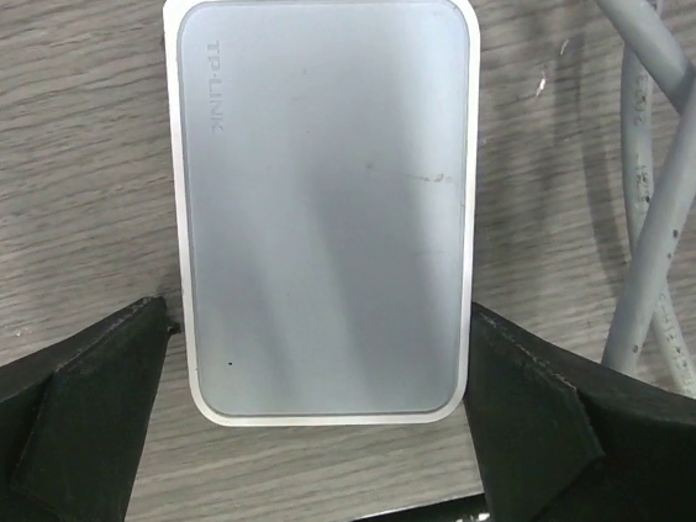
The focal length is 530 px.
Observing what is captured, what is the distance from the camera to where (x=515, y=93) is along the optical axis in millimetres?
142

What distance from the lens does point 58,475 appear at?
88 millimetres

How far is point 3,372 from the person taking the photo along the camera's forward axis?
3.60 inches

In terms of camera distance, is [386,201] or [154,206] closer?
[386,201]

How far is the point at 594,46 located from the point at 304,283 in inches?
3.84

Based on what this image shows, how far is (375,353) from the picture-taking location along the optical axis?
129 mm

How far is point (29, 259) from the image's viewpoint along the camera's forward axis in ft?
0.467

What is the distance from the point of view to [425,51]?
0.113 metres

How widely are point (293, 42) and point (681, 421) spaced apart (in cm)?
9.5

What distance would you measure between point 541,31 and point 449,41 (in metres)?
0.040

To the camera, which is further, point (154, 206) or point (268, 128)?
point (154, 206)

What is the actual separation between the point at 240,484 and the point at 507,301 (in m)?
0.097

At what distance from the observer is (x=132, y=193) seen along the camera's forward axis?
0.141 meters

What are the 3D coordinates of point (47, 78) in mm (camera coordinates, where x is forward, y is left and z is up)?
(132, 78, 48)

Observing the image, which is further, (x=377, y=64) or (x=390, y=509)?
(x=390, y=509)

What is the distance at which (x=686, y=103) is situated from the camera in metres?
0.099

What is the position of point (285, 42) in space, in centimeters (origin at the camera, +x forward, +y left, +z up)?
(11.1, 1.3, 4.6)

